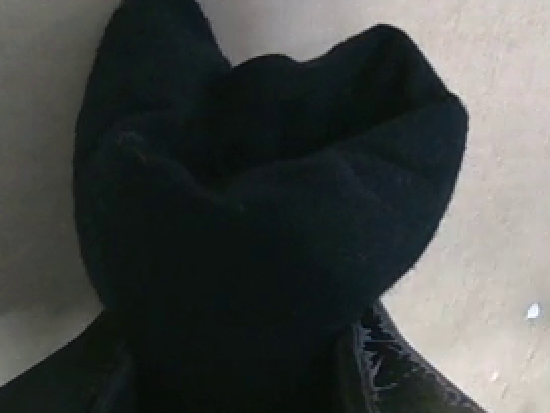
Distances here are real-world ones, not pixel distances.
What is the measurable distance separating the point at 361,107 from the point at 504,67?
0.076 metres

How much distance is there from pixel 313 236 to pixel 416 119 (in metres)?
0.023

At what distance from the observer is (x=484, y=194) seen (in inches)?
7.96

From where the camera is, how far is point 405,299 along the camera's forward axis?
20.6 cm

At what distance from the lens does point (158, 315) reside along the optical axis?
0.107 m

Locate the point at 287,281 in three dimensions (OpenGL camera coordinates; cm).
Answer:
(0.2, -0.9, -10.8)

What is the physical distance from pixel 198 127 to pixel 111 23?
0.092ft

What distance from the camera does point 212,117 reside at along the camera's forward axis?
0.384ft

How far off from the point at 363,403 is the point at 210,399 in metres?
0.027

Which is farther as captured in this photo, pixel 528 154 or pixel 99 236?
pixel 528 154

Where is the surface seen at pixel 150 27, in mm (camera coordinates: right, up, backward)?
(-19, 27, -129)

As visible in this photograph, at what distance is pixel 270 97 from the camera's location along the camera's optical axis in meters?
0.117

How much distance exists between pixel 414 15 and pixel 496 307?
0.313ft

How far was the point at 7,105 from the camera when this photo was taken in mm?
132

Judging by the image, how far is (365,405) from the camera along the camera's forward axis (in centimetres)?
8.9

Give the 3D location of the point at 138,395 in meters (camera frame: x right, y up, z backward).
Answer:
(-0.016, -0.022, -0.102)

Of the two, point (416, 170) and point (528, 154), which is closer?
point (416, 170)

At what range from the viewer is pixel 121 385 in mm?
95

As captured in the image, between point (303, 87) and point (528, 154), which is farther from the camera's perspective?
point (528, 154)

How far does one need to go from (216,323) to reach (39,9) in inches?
2.16

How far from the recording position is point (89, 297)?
0.158 m
